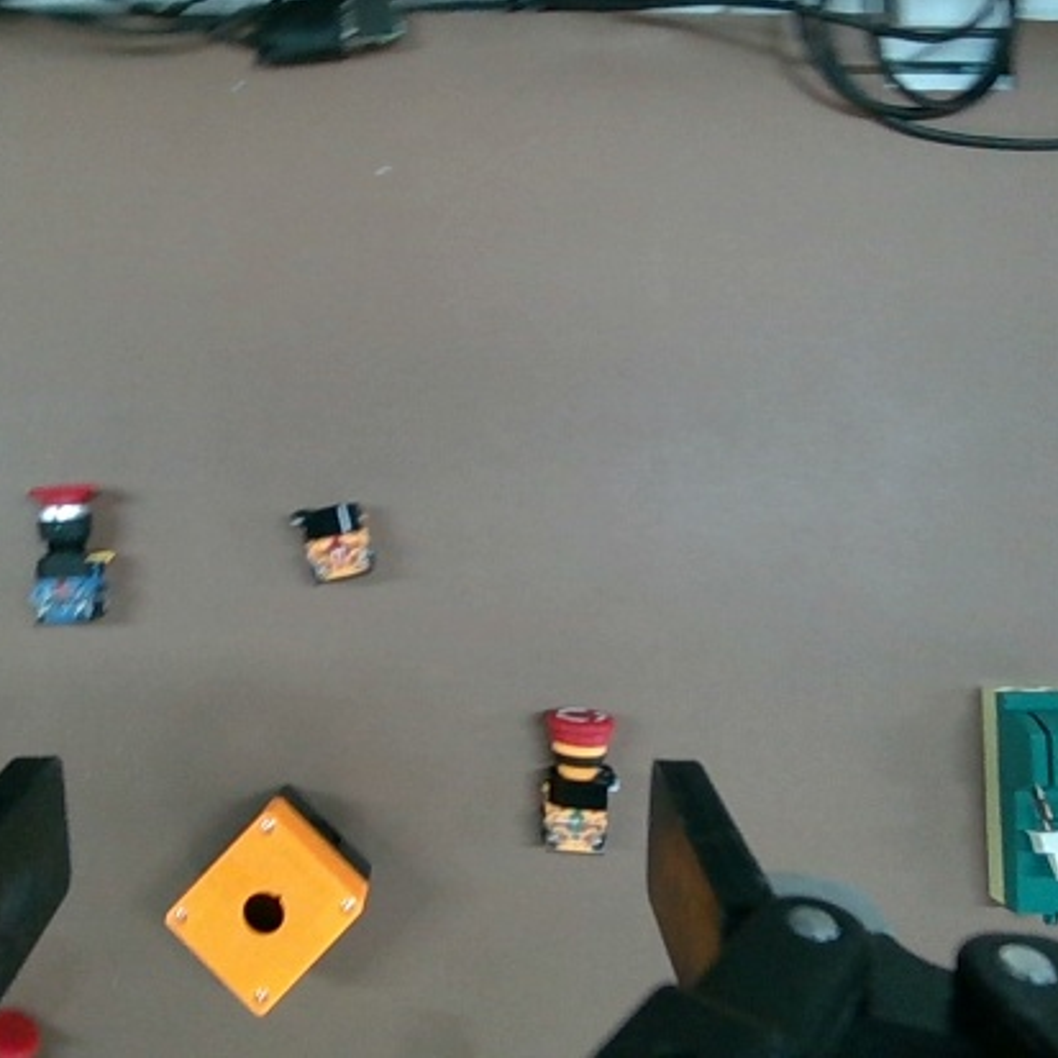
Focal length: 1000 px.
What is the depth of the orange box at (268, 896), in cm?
51.0
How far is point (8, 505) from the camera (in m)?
0.592
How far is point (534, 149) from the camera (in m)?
0.603
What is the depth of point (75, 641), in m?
0.584
